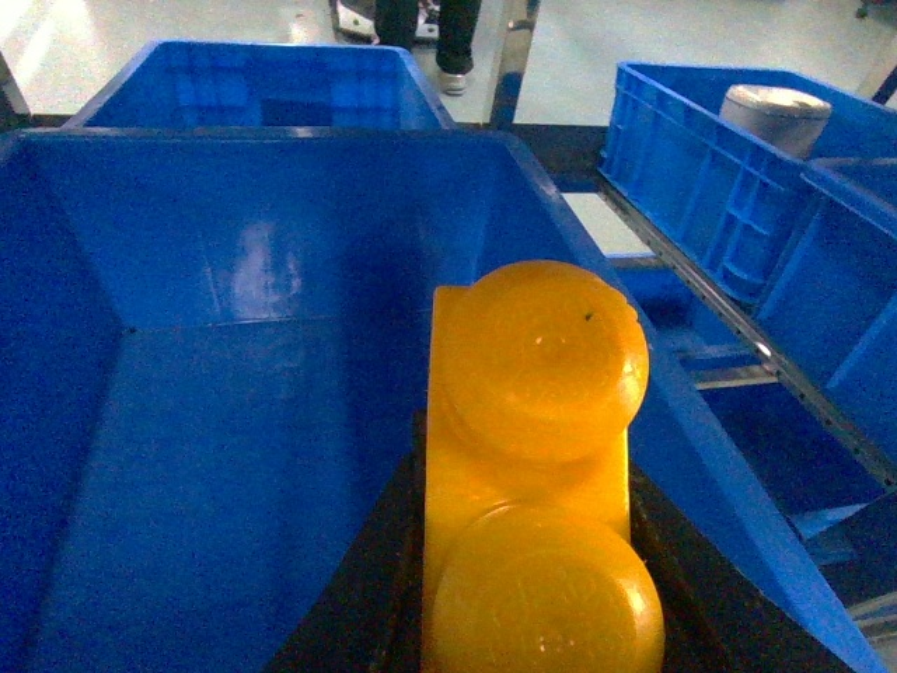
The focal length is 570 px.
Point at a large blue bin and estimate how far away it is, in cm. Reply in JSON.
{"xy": [726, 195], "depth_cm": 63.3}
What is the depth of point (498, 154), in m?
0.447
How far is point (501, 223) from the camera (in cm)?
44.9
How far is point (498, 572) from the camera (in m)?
0.066
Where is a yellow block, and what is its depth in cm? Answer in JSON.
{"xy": [537, 585], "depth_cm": 6.5}
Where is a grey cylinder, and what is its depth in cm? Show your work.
Position in the image: (786, 118)
Endpoints: (729, 89), (819, 134)
Apparent size = sqrt((819 - 729)^2 + (134 - 89)^2) = 101 px
Actual size: about 13.8 cm
Depth = focal length * actual size / apparent size = 570 * 13.8 / 101 = 77.9 cm
